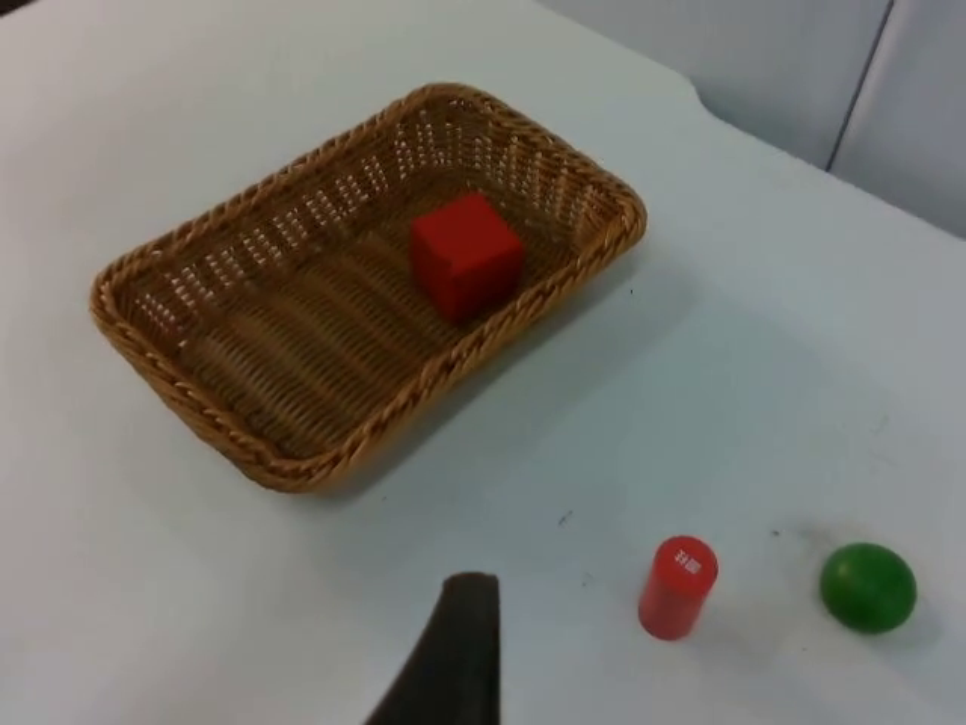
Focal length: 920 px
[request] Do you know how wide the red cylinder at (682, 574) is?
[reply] approximately 2.6 centimeters
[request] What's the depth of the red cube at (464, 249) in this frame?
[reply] approximately 52.4 centimeters
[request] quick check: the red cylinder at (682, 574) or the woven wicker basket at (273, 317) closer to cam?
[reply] the red cylinder
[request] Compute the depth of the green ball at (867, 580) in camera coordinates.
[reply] approximately 43.7 centimeters
